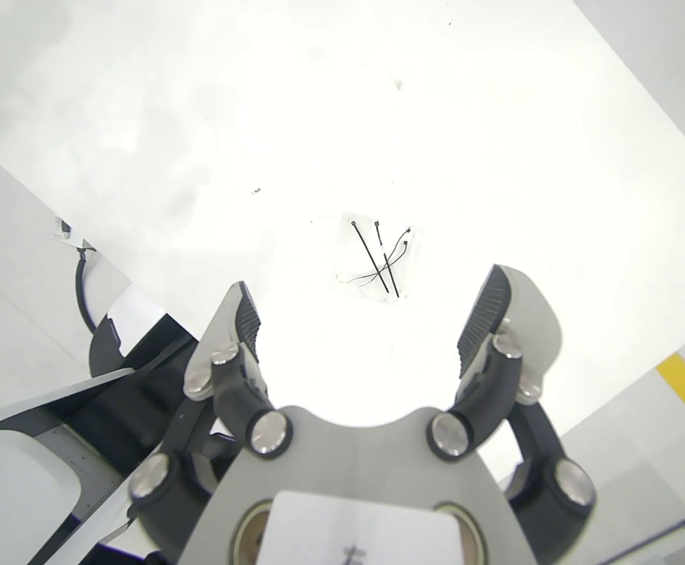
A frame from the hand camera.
How far off is the spot at pixel (456, 137) from whoever took this picture? Report lengths in cm.
~27.6 cm
Quick one: depth of the tabletop at (213, 106)? Report lengths in cm.
~28.5 cm
How much distance separates the camera from the spot at pixel (474, 39)? Report lengths in cm.
~25.9 cm
Checking: how far is the spot at pixel (560, 88) from my camera right now? Report lengths in cm.
~26.2 cm
From the camera, how far is the spot at pixel (193, 314)? Report lengths in cm.
~32.8 cm
